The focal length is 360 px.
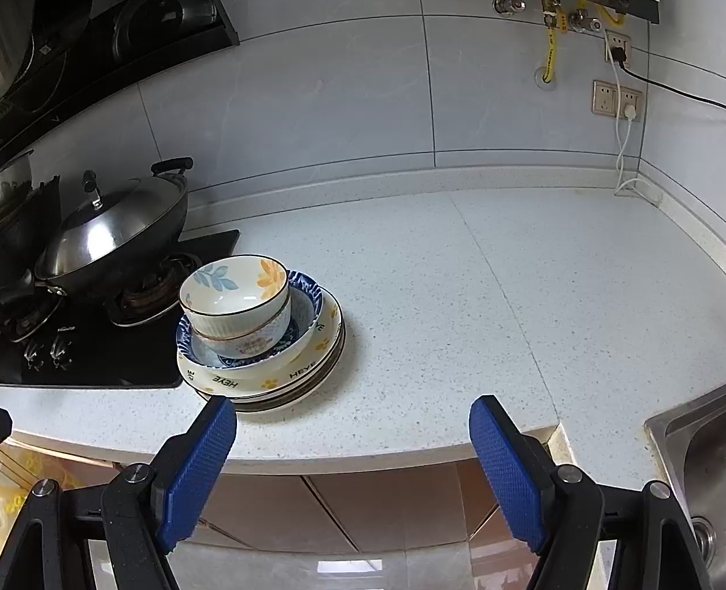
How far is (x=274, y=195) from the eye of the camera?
718mm

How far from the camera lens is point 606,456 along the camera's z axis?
26.5 cm

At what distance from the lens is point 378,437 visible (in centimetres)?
32.5

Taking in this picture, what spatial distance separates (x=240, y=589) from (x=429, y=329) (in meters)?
1.017

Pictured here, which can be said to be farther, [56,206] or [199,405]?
[56,206]

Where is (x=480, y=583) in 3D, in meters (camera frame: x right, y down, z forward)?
(0.337, 0.786, 0.696)

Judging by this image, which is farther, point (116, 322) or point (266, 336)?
point (116, 322)

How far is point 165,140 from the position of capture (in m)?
0.622

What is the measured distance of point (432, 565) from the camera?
787 millimetres

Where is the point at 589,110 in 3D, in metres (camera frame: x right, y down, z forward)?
(0.522, -0.426, 0.608)

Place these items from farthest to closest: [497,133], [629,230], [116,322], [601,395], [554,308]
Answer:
1. [497,133]
2. [629,230]
3. [116,322]
4. [554,308]
5. [601,395]

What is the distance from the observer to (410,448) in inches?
12.30

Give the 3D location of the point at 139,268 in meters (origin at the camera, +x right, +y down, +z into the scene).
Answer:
(-0.328, -0.041, 0.447)

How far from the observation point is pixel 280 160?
2.241ft

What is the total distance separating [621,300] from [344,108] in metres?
0.589

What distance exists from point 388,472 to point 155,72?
0.751 metres

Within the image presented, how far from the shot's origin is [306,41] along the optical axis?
529 mm

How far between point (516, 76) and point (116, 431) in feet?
2.993

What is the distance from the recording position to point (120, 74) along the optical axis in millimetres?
458

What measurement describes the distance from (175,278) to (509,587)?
1.113m

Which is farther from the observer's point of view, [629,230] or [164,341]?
[629,230]

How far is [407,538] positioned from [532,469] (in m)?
0.801

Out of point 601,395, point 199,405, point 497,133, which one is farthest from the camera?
point 497,133
